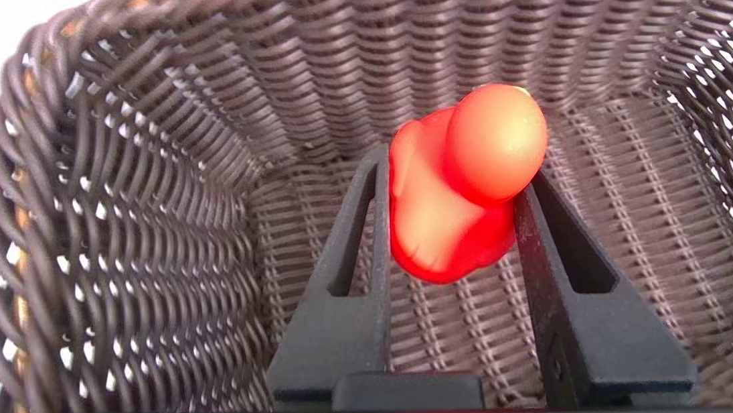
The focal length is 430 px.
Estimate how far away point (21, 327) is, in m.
0.099
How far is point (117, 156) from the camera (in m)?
0.136
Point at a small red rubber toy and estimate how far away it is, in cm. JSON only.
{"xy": [470, 177], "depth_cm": 9.4}
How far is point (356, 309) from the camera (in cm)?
7.2
